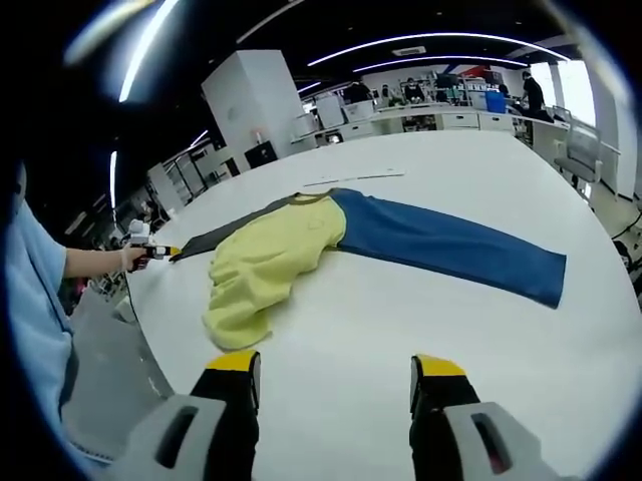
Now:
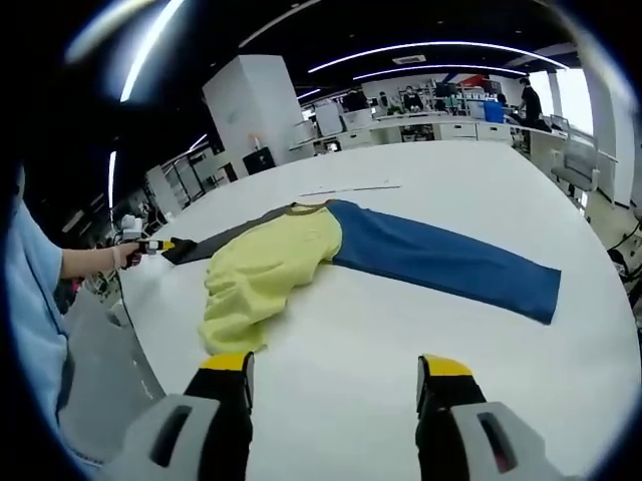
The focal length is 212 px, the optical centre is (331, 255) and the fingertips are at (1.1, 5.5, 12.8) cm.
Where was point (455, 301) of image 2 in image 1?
[461, 284]
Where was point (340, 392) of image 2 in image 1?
[345, 379]
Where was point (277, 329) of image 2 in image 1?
[282, 315]
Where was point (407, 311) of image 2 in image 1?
[413, 295]
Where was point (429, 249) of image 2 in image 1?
[435, 234]
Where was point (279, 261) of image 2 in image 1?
[283, 249]
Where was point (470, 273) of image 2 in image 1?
[476, 257]
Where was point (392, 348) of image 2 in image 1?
[395, 335]
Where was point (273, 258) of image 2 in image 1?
[277, 246]
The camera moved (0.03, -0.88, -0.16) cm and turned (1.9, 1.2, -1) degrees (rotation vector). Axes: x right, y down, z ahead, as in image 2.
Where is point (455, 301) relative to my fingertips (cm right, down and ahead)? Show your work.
Same point in image 1: (461, 284)
Lens distortion: too large to triangulate
Depth ≈ 19.0 cm
Right of the camera ≈ 13.0 cm
Down from the camera ≈ 4.8 cm
From the fingertips = (right, down, depth) − fingertips = (13.0, 4.8, 19.0) − (1.1, 5.5, 12.8) = (11.9, -0.7, 6.2) cm
Between the fingers? no
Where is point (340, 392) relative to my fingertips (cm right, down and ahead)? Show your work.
Same point in image 1: (345, 379)
Lens distortion: too large to triangulate
Depth ≈ 15.5 cm
Right of the camera ≈ 0.8 cm
Down from the camera ≈ 11.8 cm
From the fingertips = (right, down, depth) − fingertips = (0.8, 11.8, 15.5) − (1.1, 5.5, 12.8) = (-0.3, 6.3, 2.7) cm
Between the fingers? no
